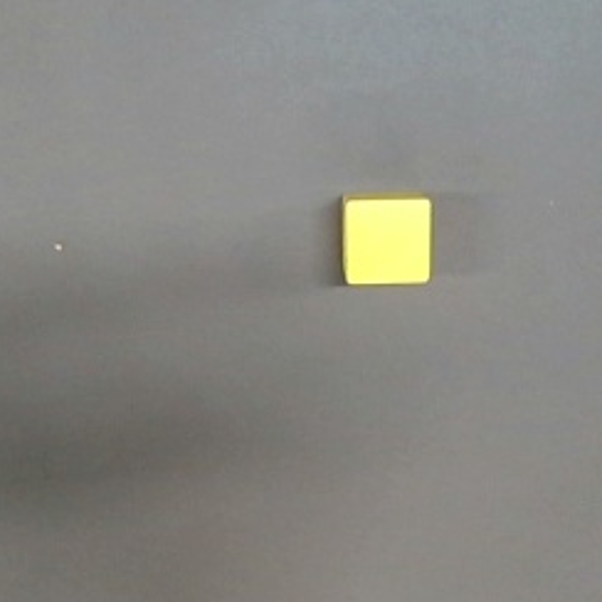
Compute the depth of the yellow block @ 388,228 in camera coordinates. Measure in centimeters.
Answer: Approximately 56.1 centimeters
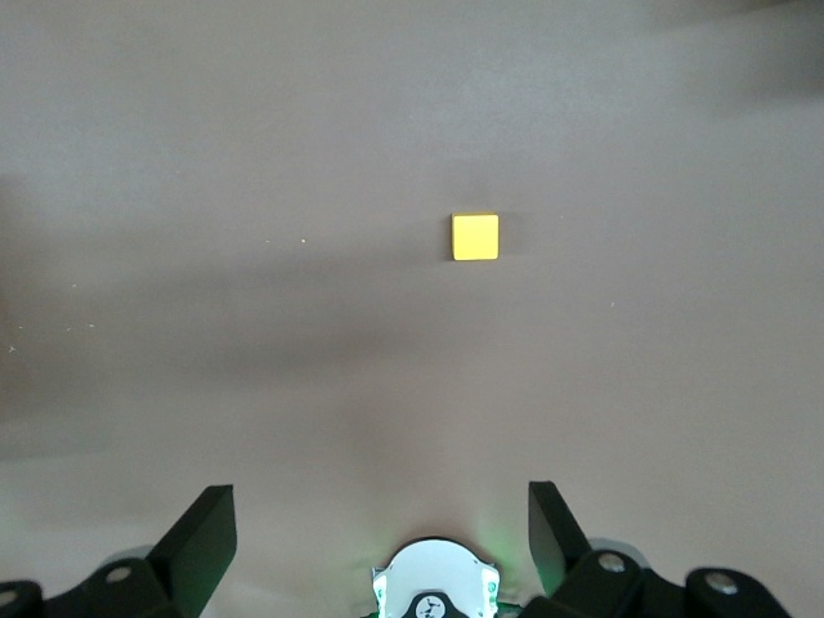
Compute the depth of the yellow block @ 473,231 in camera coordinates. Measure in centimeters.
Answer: Approximately 56.0 centimeters
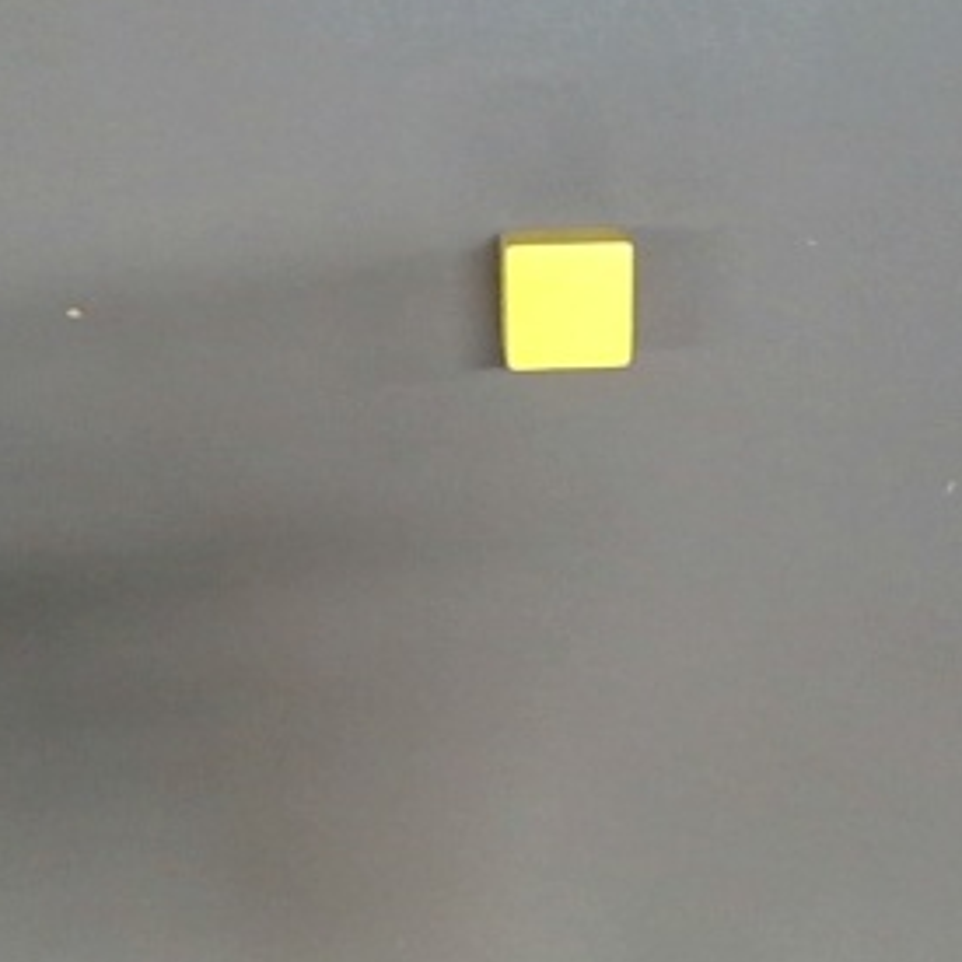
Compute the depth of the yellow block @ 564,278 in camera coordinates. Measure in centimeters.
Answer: Approximately 52.9 centimeters
